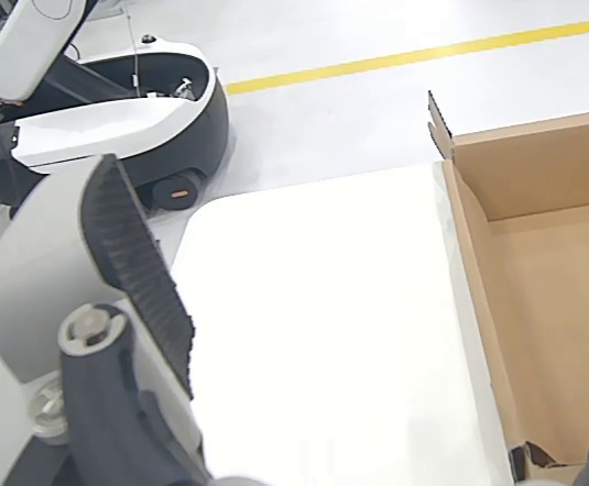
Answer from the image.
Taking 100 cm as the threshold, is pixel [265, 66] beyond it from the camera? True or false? true
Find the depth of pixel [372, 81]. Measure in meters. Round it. approx. 1.93 m
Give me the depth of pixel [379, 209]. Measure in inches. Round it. approx. 18 in
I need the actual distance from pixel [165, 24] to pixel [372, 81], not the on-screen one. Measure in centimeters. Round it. approx. 146 cm
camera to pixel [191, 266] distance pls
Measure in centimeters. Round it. approx. 46 cm
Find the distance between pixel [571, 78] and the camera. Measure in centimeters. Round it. approx. 161 cm
